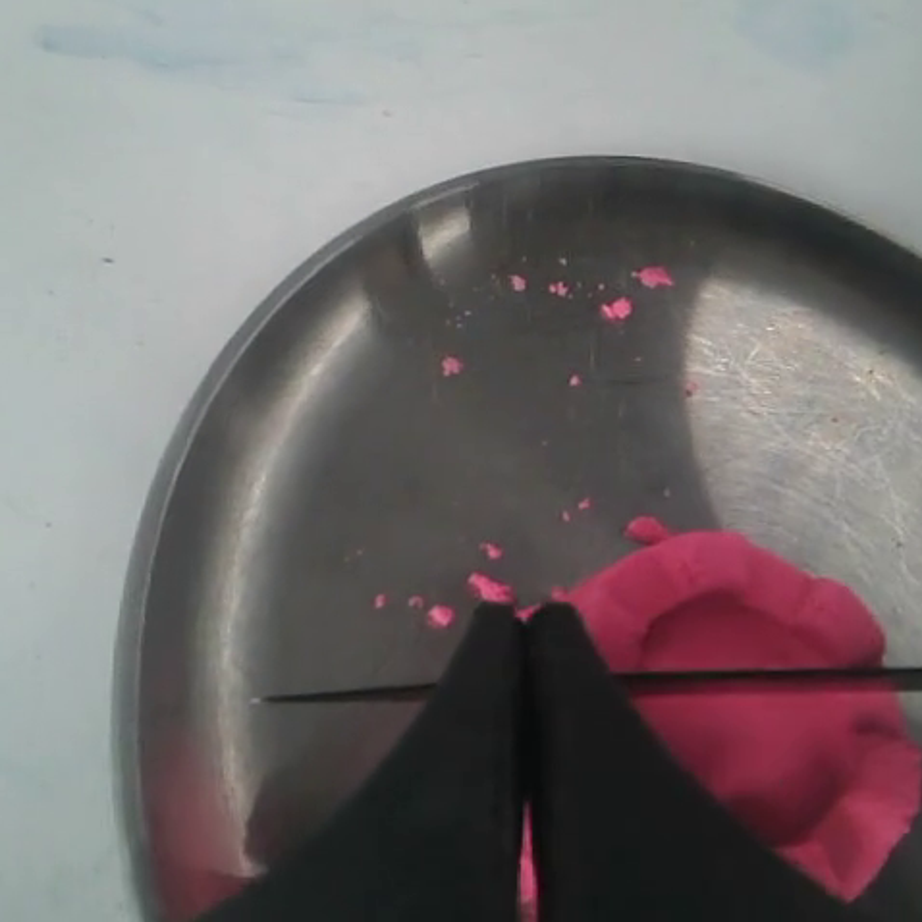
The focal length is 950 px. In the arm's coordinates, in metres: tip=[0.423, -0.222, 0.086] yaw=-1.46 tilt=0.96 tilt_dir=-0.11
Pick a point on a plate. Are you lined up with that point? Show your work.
Plate: pixel (814, 396)
Going straight down, the gripper lands at: (411, 782)
Offset right in the image ≈ 0.103 m
Offset up in the image ≈ 0.105 m
Image right, in the arm's axes = (cos(yaw), sin(yaw)) = (cos(-1.46), sin(-1.46)) = (0.111, -0.994)
Image up, in the arm's axes = (-sin(yaw), cos(yaw)) = (0.994, 0.111)
Move = offset right × image right + offset up × image up = 0.103 × (0.111, -0.994) + 0.105 × (0.994, 0.111) = (0.116, -0.091) m
Goal = tip + move = (0.423, -0.222) + (0.116, -0.091) = (0.539, -0.313) m
Distance to move = √(0.116² + (-0.091)²) = 0.147 m
Lined up (within 0.02 m)? 0.147 ≥ 0.02, so no
